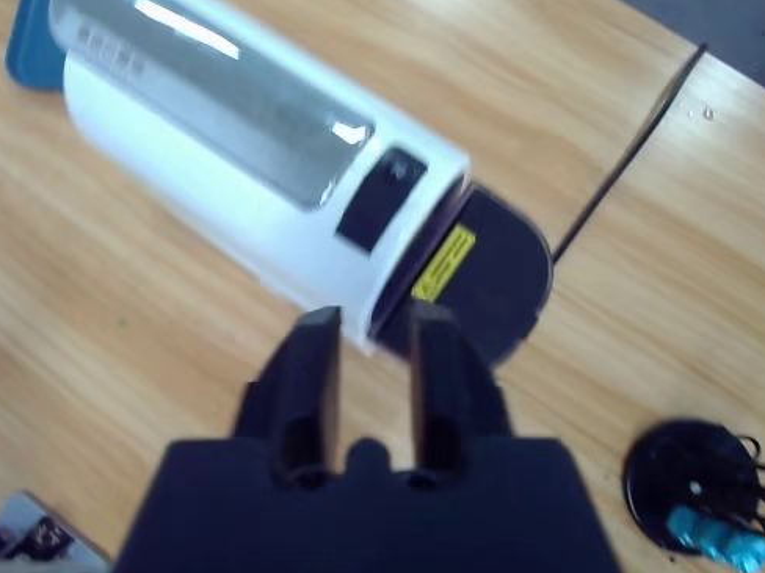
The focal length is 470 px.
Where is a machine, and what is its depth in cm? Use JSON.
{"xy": [253, 141], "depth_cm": 20.9}
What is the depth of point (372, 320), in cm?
24.6
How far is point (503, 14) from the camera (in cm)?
44.6
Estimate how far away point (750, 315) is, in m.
0.405
